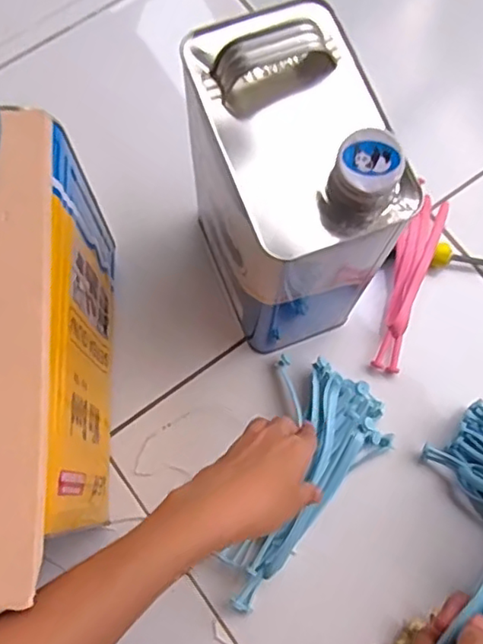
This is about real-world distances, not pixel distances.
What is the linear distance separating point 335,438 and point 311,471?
0.122ft

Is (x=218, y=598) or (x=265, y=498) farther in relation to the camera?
(x=218, y=598)

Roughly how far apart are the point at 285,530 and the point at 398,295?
243 mm

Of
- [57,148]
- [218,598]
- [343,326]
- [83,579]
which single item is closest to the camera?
[83,579]

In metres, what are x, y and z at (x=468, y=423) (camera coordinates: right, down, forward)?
(0.205, 0.092, 0.538)

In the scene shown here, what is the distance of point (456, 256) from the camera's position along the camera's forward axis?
59.9 centimetres

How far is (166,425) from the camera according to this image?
55.9 cm

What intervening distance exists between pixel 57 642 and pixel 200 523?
0.088 m

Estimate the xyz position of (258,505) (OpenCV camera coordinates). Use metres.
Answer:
(0.010, 0.105, 0.341)

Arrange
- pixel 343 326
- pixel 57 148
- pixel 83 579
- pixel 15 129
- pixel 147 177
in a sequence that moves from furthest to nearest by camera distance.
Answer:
pixel 147 177, pixel 343 326, pixel 57 148, pixel 15 129, pixel 83 579

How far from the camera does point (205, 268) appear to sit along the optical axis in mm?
620

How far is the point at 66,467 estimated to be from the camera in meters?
0.390

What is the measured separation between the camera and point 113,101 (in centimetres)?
73.5

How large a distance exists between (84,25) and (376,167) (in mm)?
474

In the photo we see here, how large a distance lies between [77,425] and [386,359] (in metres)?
0.296

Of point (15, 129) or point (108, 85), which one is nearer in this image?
point (15, 129)

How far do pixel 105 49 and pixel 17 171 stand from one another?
418mm

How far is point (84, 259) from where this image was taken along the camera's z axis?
45.2cm

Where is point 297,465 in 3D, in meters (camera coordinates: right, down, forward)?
(0.036, 0.092, 0.381)

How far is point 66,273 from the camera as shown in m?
0.399

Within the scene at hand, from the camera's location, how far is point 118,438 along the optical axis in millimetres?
552

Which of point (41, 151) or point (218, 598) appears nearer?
point (41, 151)

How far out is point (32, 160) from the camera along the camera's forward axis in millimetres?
349
